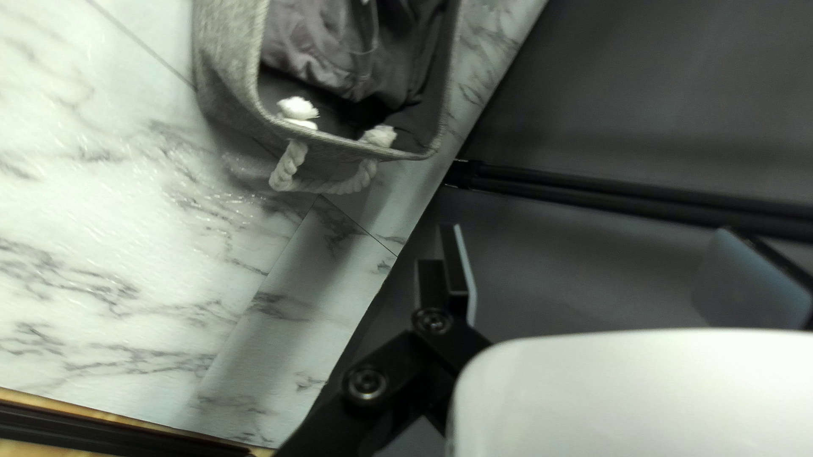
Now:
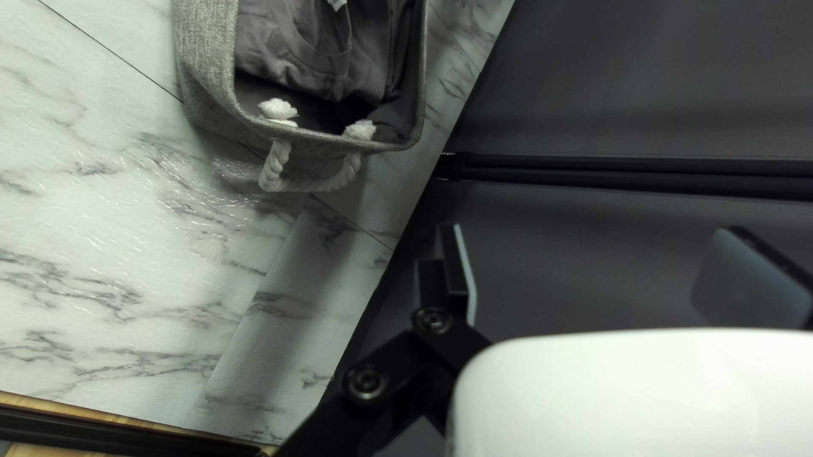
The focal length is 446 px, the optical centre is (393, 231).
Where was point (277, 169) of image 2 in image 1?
[291, 170]
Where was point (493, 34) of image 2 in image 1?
[517, 42]
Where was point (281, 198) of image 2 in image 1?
[289, 196]
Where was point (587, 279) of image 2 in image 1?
[597, 305]
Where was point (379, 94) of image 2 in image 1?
[400, 98]
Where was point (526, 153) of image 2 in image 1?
[541, 168]
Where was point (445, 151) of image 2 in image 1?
[457, 158]
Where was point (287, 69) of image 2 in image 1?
[309, 63]
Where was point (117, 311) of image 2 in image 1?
[113, 306]
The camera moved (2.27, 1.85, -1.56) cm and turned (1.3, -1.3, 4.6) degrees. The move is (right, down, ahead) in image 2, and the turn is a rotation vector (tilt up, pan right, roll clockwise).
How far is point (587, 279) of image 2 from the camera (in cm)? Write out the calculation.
Match in image 1: (597, 305)
Lens distortion: small
Without the rotation = (597, 305) rotated by (-1.3, 1.3, -4.6) degrees = (616, 299)
Shift in x = 616 − 587 = 29 px
Pixels from centre = 616 − 393 = 223 px
Depth = (focal length × move right − pixels from centre × move ahead) ÷ shift = (446 × 2.27 − 223 × (-1.56)) ÷ 29 = (1012.42 − (-347.88)) ÷ 29 = 1360.3 ÷ 29 = 46.9 cm
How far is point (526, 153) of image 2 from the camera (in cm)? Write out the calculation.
Match in image 1: (541, 168)
Lens distortion: small
Without the rotation = (541, 168) rotated by (-1.3, 1.3, -4.6) degrees = (547, 166)
Shift in x = 547 − 526 = 21 px
Pixels from centre = 547 − 393 = 154 px
Depth = (focal length × move right − pixels from centre × move ahead) ÷ shift = (446 × 2.27 − 154 × (-1.56)) ÷ 21 = (1012.42 − (-240.24)) ÷ 21 = 1252.66 ÷ 21 = 59.7 cm
